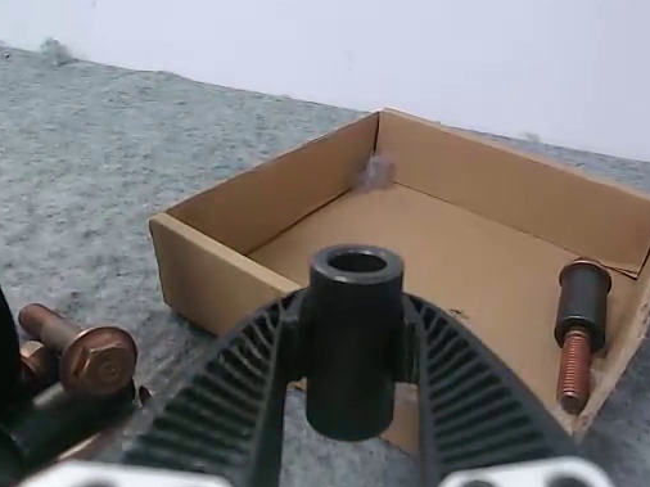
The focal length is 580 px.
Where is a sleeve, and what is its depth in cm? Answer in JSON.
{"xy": [351, 338], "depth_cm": 11.2}
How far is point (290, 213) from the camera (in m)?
0.27
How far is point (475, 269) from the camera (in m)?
0.25
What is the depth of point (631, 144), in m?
0.41
